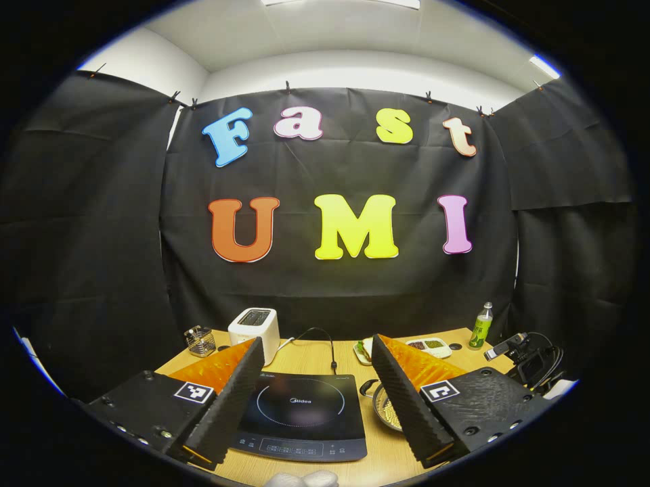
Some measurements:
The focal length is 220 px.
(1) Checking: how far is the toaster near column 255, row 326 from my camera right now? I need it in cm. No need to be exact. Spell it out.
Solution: fifty-six centimetres
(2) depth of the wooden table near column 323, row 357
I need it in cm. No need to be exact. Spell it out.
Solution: sixty-two centimetres
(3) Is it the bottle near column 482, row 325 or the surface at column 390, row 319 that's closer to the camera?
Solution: the bottle near column 482, row 325
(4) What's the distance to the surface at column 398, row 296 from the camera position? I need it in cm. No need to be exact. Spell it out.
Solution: eighty-three centimetres
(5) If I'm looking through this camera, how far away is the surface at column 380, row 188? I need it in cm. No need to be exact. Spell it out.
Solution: eighty-six centimetres
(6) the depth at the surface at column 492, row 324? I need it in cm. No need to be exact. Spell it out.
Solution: seventy-two centimetres
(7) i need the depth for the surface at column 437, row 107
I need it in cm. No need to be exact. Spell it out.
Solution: eighty-six centimetres
